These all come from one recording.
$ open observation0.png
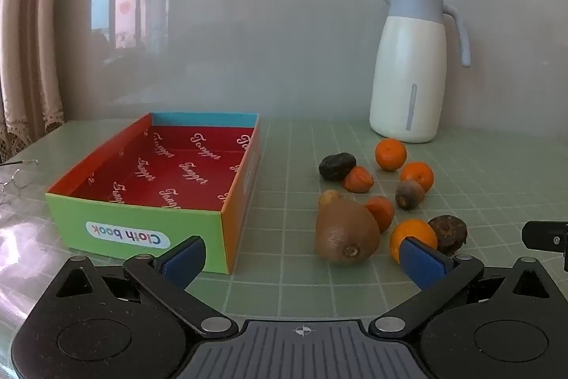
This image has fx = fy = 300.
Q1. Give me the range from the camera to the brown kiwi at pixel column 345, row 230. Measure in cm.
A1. approx. 21.3 centimetres

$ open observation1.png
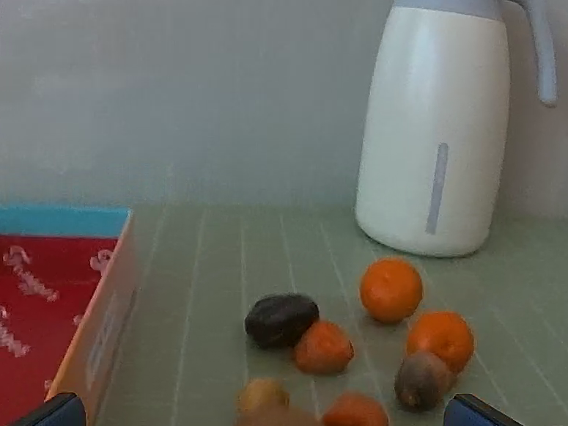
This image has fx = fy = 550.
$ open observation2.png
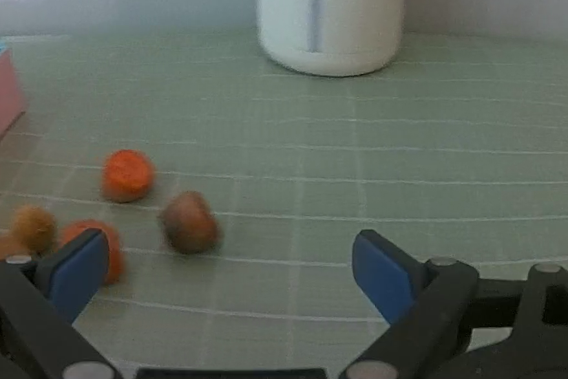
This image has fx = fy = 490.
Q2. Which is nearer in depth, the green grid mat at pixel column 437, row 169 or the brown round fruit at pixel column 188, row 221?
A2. the brown round fruit

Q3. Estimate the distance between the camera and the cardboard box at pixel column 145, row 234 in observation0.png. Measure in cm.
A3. approx. 19.2 centimetres

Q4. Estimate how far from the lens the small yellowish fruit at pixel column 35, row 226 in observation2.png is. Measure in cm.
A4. approx. 23.8 centimetres

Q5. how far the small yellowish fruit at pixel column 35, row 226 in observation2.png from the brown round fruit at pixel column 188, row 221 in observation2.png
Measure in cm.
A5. approx. 8.4 centimetres

